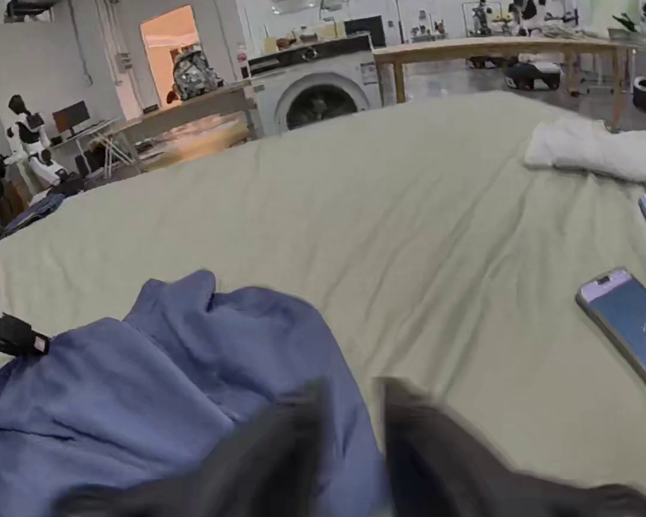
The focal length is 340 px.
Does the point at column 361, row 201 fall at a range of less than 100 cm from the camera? yes
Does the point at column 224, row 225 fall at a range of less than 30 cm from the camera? no
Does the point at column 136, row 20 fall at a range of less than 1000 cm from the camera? yes
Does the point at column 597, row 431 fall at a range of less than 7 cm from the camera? no
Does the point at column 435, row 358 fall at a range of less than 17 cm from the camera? no
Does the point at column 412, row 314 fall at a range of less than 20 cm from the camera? no
